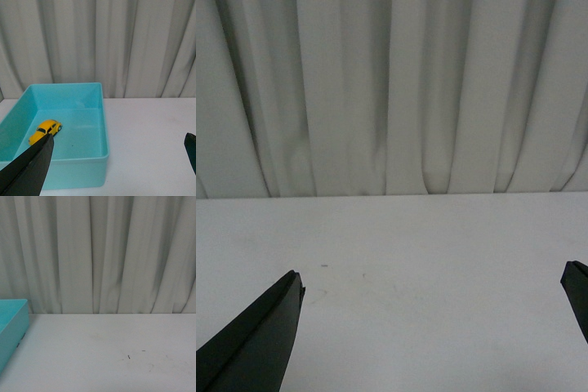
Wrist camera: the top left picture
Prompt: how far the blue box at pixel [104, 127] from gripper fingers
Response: Approximately 25.4 cm.

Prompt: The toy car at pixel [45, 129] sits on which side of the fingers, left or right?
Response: Left.

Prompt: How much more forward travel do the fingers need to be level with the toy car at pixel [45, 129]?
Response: Approximately 25.9 cm.

